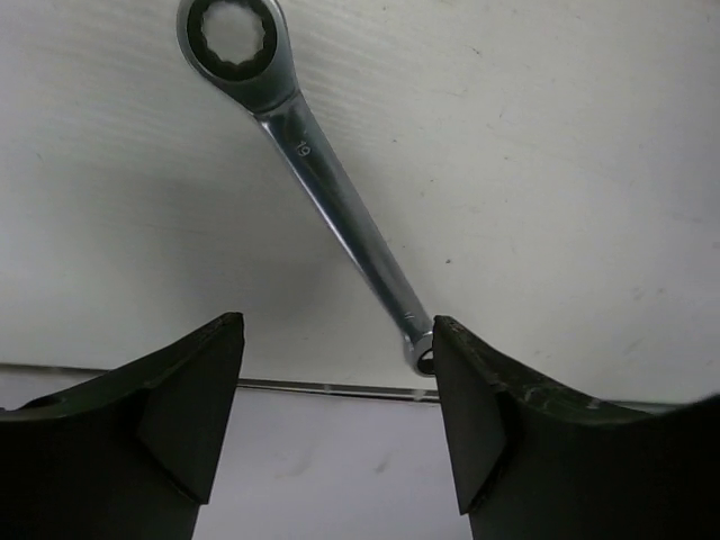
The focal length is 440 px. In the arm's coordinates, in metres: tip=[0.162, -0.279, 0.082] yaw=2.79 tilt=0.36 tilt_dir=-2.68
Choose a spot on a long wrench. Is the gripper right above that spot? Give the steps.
Long wrench: pixel (338, 203)
Where the gripper would land: (303, 225)
Offset right in the picture ≈ 0.016 m
Offset up in the picture ≈ 0.011 m
Picture right, in the arm's axes = (cos(yaw), sin(yaw)) = (cos(2.79), sin(2.79)) = (-0.939, 0.344)
Picture up, in the arm's axes = (-sin(yaw), cos(yaw)) = (-0.344, -0.939)
Move = offset right × picture right + offset up × picture up = 0.016 × (-0.939, 0.344) + 0.011 × (-0.344, -0.939) = (-0.019, -0.005) m
Goal = tip + move = (0.162, -0.279) + (-0.019, -0.005) = (0.143, -0.284) m
Length of the move = √((-0.019)² + (-0.005)²) = 0.01965 m
Lined up (within 0.02 m)? 0.01965 < 0.02, so yes
